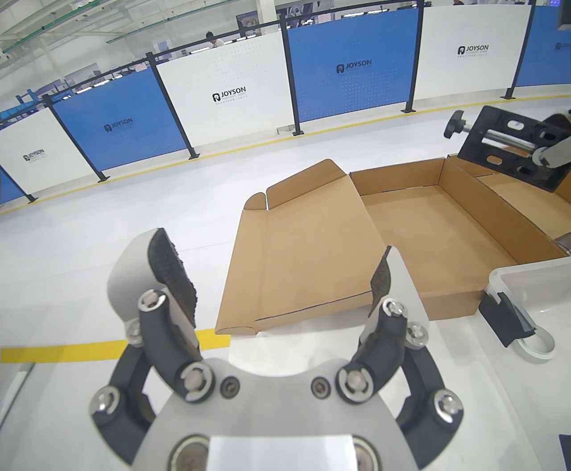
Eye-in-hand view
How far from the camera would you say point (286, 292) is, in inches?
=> Around 13.1 in
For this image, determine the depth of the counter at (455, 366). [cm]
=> Around 23.3 cm
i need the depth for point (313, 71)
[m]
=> Around 2.253 m
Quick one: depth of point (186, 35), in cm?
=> Around 237.8 cm
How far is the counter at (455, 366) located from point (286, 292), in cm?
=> Around 22.8 cm
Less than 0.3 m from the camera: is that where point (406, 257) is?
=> No
